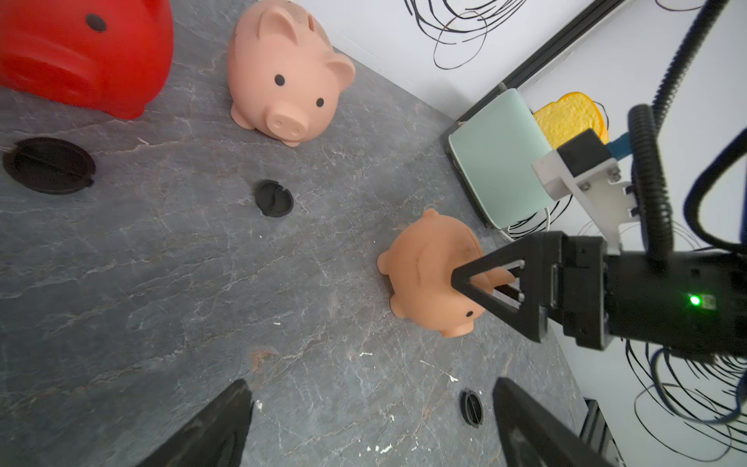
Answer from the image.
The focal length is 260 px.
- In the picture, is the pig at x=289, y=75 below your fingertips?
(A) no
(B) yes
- (A) no
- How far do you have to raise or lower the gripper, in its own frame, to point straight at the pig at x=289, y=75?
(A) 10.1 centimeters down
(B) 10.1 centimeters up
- (B) 10.1 centimeters up
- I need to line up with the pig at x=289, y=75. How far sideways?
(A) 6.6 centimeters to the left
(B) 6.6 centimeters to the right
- (A) 6.6 centimeters to the left
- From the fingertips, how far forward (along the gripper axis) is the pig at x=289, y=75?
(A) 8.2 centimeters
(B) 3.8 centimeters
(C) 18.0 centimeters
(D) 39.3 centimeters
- (C) 18.0 centimeters
